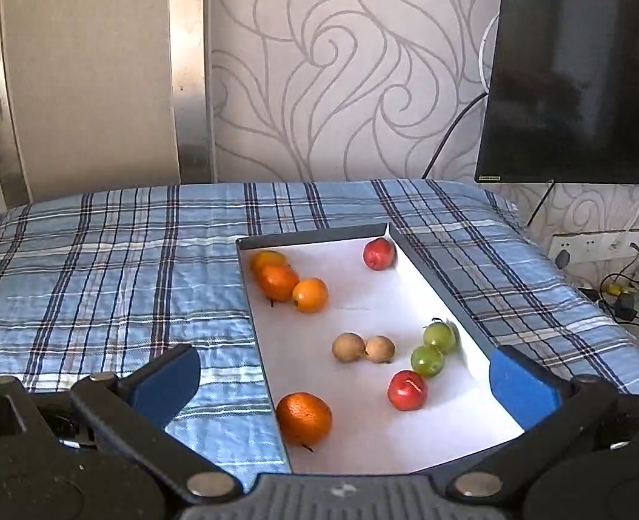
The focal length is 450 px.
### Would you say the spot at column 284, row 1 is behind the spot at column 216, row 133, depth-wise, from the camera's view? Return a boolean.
False

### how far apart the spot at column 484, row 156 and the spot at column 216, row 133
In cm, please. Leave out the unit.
46.0

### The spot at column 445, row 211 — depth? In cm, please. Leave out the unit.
61.4

